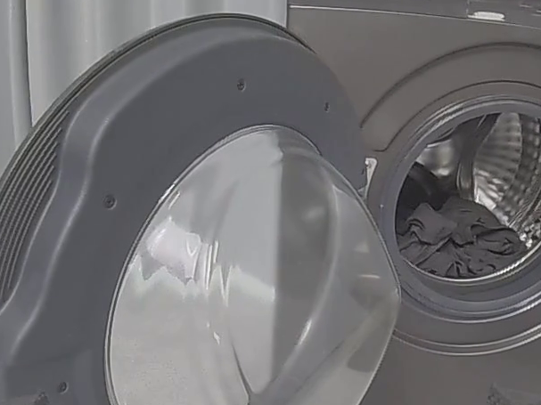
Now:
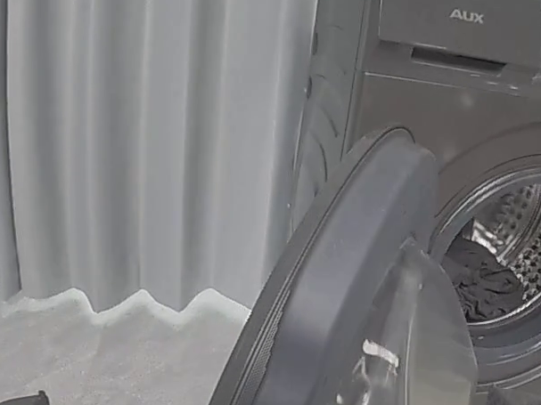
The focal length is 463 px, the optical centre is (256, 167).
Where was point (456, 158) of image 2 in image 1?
[397, 86]
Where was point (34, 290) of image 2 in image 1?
hidden
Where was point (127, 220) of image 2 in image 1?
hidden
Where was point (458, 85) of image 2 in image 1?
[386, 11]
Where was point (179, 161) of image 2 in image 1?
hidden
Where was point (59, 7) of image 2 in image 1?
[72, 0]
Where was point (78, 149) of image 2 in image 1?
hidden
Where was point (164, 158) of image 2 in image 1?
hidden
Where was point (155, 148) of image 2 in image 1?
hidden
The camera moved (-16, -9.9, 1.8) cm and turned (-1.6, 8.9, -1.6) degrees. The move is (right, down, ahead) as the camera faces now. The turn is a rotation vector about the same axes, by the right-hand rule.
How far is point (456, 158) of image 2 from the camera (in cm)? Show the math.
In image 1: (397, 86)
Lens distortion: too large to triangulate
Estimated depth ≈ 54.5 cm
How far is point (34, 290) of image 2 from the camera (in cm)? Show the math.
In image 1: hidden, so can't triangulate
Estimated depth ≈ 111.4 cm
